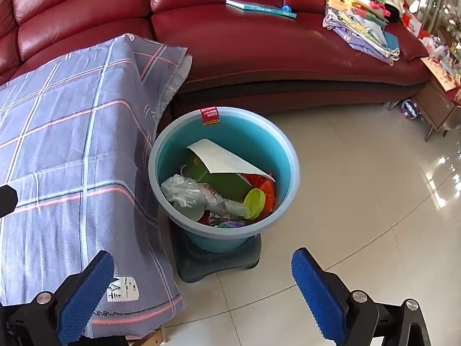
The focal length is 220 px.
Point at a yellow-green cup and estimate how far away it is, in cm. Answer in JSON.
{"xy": [255, 203], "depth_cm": 36.3}
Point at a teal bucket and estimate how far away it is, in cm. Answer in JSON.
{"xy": [277, 147], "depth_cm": 36.2}
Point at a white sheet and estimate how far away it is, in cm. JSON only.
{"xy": [226, 161], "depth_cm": 35.0}
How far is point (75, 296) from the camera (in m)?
0.068
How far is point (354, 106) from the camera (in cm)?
102.4
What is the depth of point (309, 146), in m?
0.876
